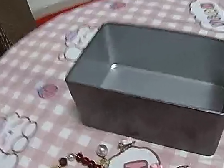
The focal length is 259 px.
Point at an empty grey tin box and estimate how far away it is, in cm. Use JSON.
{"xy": [156, 86], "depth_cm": 29.3}
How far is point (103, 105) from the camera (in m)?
0.22
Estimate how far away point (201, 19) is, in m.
0.37
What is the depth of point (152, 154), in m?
0.25
